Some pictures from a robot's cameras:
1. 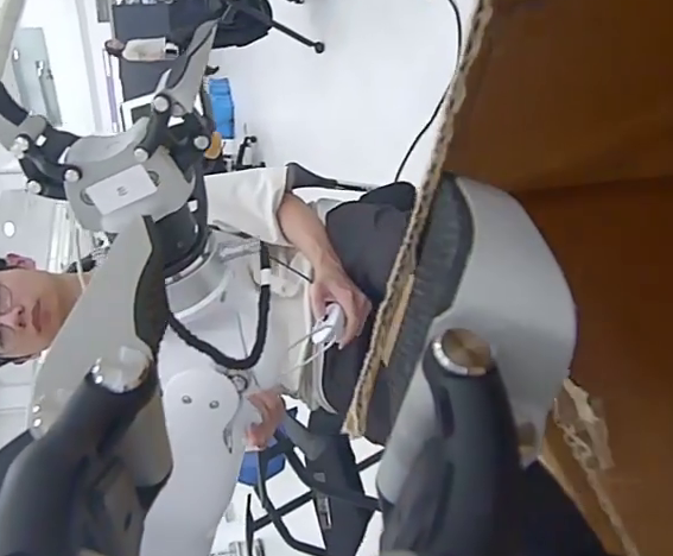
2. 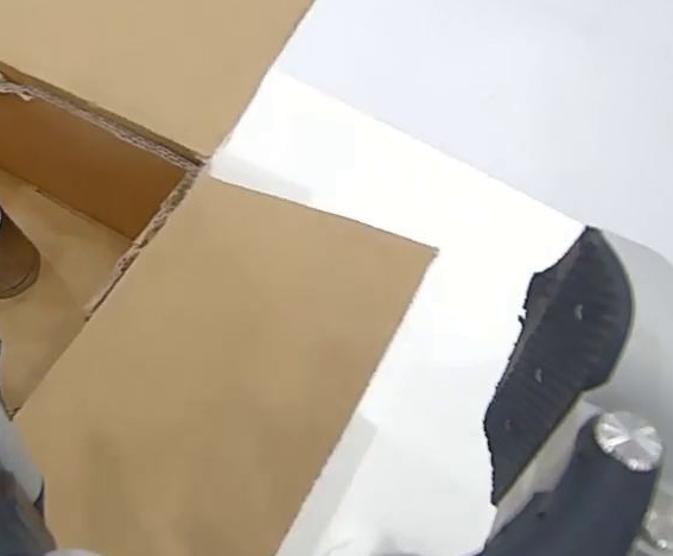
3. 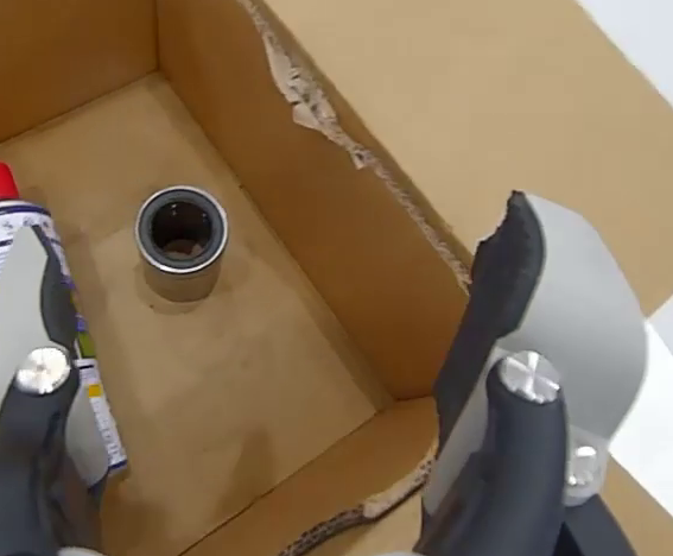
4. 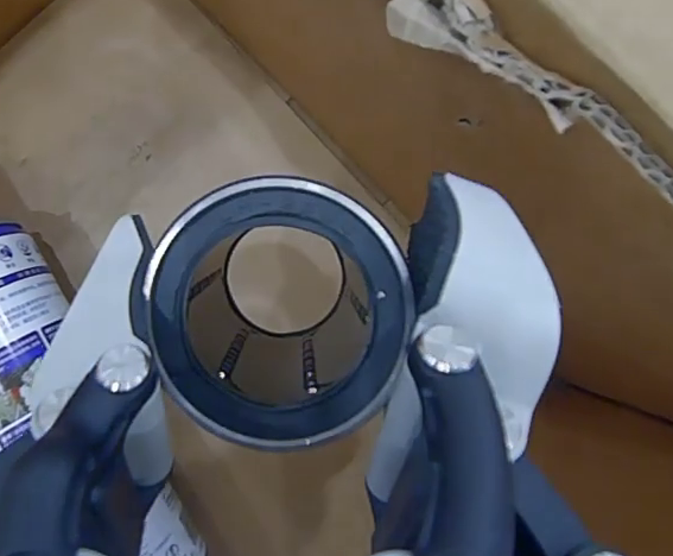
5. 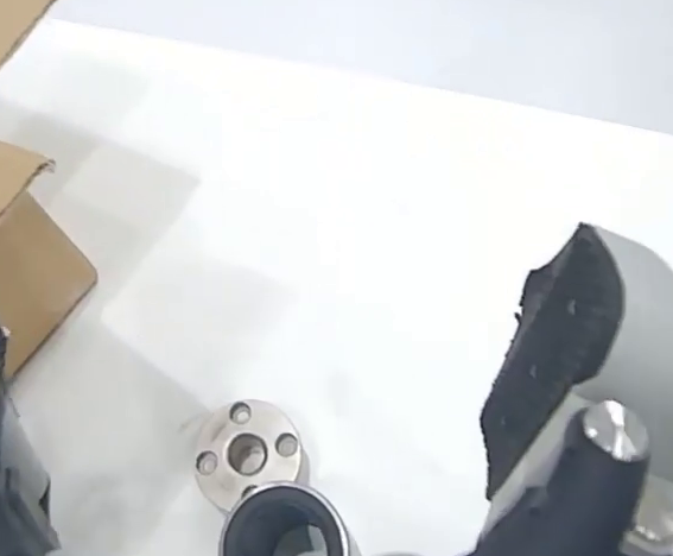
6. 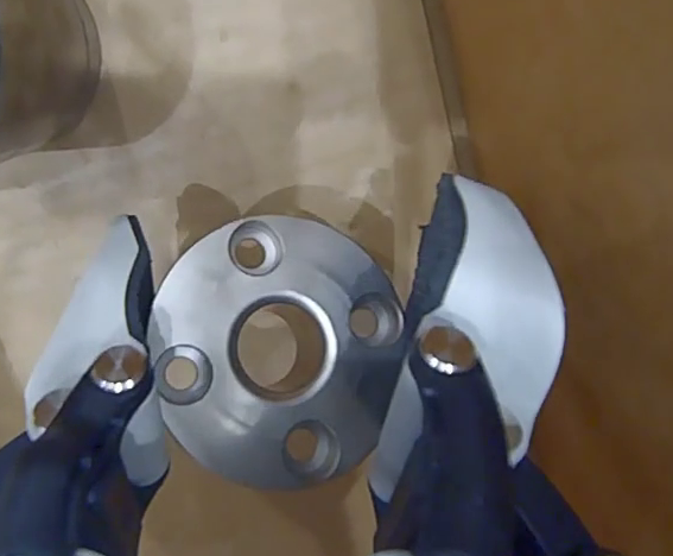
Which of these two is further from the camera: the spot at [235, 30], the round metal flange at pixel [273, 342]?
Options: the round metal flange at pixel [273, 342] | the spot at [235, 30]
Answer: the round metal flange at pixel [273, 342]
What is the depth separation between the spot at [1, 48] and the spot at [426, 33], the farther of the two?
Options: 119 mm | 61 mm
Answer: 61 mm
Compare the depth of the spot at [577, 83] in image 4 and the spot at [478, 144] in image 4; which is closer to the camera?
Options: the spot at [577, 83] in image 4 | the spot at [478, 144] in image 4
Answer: the spot at [577, 83] in image 4
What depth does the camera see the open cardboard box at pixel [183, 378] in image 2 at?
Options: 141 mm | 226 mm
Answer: 226 mm
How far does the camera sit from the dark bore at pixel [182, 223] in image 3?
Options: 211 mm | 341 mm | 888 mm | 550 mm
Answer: 341 mm
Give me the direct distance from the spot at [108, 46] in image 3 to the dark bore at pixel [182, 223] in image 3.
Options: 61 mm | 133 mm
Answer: 133 mm
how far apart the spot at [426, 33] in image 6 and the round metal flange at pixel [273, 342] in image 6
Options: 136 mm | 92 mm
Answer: 92 mm
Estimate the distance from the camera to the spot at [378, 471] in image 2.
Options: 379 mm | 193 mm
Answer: 379 mm
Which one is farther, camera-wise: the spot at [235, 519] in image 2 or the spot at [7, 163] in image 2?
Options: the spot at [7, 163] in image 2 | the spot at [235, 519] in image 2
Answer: the spot at [7, 163] in image 2
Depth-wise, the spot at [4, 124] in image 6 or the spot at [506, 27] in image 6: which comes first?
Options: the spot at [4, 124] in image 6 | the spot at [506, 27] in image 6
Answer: the spot at [4, 124] in image 6
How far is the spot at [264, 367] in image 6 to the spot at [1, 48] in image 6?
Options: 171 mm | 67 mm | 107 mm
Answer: 107 mm
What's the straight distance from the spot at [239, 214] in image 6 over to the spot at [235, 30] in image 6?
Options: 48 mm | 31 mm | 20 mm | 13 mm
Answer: 48 mm
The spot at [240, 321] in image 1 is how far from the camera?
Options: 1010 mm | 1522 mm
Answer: 1010 mm
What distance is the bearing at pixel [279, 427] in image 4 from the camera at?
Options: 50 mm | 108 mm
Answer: 108 mm
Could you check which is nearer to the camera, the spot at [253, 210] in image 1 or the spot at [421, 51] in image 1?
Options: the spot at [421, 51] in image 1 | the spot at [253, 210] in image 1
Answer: the spot at [253, 210] in image 1
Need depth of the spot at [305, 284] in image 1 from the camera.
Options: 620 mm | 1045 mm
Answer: 1045 mm
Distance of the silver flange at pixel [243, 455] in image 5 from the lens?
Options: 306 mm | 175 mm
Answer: 306 mm
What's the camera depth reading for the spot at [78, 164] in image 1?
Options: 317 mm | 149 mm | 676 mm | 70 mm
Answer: 317 mm
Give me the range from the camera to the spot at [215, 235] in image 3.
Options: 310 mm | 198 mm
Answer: 310 mm
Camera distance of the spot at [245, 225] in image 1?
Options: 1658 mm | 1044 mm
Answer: 1044 mm
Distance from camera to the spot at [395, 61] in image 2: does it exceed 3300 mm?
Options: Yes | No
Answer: No
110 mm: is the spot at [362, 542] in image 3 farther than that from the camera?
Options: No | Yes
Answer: Yes
